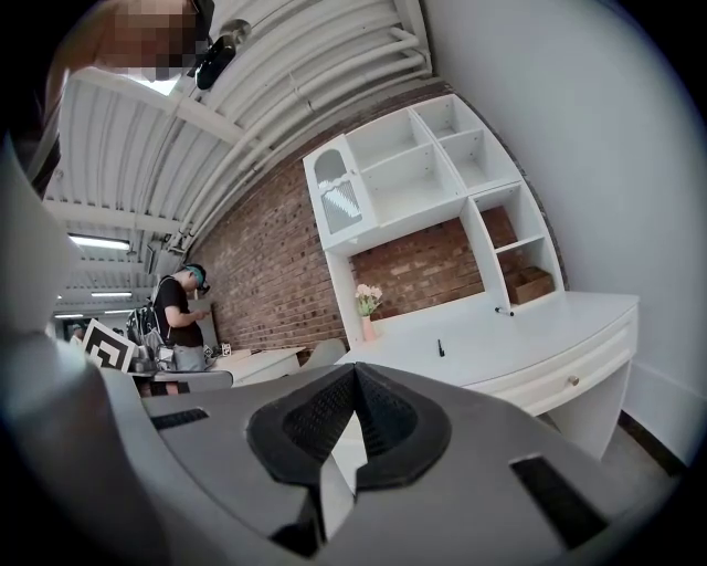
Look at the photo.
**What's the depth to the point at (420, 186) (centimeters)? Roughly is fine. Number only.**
88

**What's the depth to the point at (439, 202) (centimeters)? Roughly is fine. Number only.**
63

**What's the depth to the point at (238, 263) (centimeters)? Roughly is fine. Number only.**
167

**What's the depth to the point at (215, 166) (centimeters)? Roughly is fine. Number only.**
121

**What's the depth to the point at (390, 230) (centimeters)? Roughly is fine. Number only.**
80

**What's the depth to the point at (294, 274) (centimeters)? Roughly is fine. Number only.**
132

